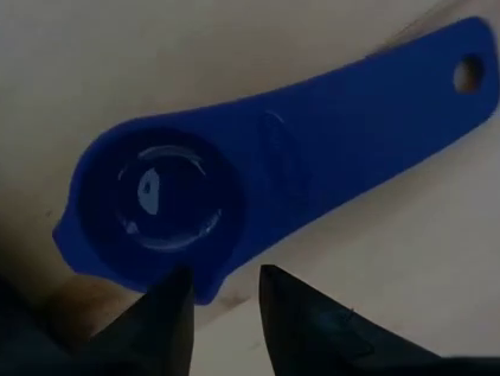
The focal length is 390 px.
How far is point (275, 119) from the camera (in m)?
0.099
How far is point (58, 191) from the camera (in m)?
0.136
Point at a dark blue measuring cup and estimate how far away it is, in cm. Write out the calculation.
Pixel: (171, 208)
Opposite edges: (57, 245), (490, 114)
Size in pixels = √((490 − 57)² + (245 − 114)²) = 452 px
True size ≈ 13.3 cm
Depth = focal length × true size ÷ size in pixels = 390 × 13.3 ÷ 452 = 11.5 cm
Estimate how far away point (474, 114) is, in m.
0.107
